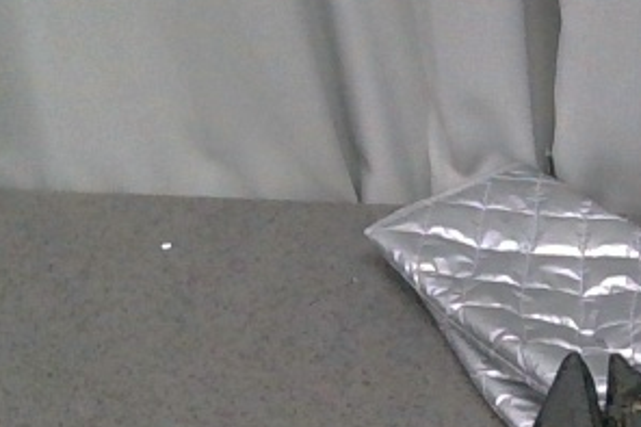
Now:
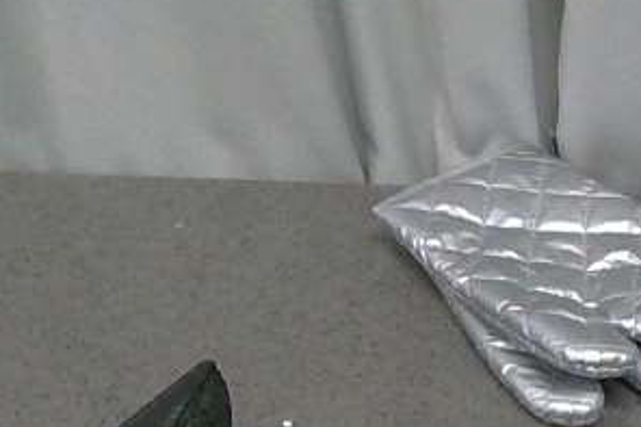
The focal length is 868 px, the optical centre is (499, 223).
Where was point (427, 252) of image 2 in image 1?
[420, 277]
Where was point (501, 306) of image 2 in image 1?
[495, 335]
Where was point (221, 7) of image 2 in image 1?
[211, 23]
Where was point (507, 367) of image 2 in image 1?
[501, 397]
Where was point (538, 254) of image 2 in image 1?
[533, 279]
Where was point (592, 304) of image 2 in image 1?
[588, 332]
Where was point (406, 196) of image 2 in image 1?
[398, 217]
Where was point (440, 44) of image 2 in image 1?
[434, 62]
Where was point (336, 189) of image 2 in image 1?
[328, 208]
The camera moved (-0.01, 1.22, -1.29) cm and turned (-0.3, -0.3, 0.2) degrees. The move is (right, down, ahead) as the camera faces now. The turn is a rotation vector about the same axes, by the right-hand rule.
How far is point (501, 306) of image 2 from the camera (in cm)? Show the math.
Match in image 1: (495, 335)
Lens distortion: small
Corrected for the turn = (495, 335) rotated by (0.3, 0.3, -0.2) degrees = (500, 330)
Disparity in y = 330 - 306 = 24 px
Pixels from centre = 330 - 223 = 107 px
Depth = (focal length * move down - pixels from centre * move ahead) / disparity = (868 * 1.22 - 107 * (-1.29)) / 24 = (1058.96 - (-138.03)) / 24 = 1196.99 / 24 = 49.9 cm
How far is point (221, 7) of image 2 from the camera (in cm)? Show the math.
Match in image 1: (211, 23)
Lens distortion: small
Corrected for the turn = (211, 23) rotated by (0.3, 0.3, -0.2) degrees = (215, 20)
Disparity in y = 20 - 7 = 13 px
Pixels from centre = 20 - 223 = -203 px
Depth = (focal length * move down - pixels from centre * move ahead) / disparity = (868 * 1.22 - (-203) * (-1.29)) / 13 = (1058.96 - 261.87) / 13 = 797.09 / 13 = 61.3 cm
